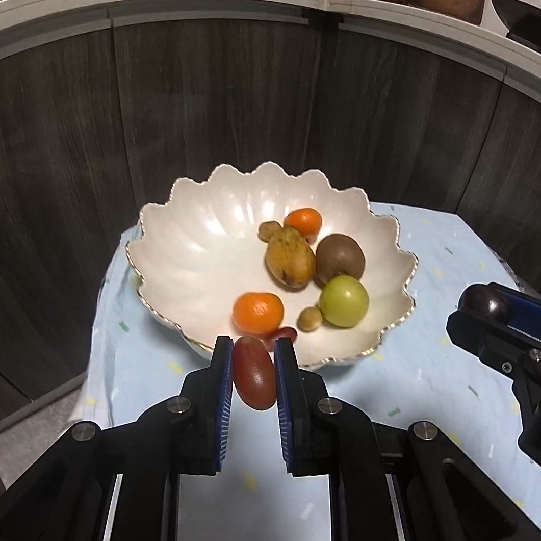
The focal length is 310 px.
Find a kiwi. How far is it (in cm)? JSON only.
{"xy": [340, 254], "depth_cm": 30.6}
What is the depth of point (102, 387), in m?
0.237
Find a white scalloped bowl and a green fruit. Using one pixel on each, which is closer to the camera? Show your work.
White scalloped bowl: at (199, 252), depth ≈ 35.5 cm
Green fruit: at (343, 301), depth ≈ 27.3 cm
Compare the depths: 27.3 < 35.5
Answer: green fruit
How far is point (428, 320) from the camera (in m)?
0.317
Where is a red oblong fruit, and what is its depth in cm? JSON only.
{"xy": [252, 367], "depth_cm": 11.5}
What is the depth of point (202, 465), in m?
0.066
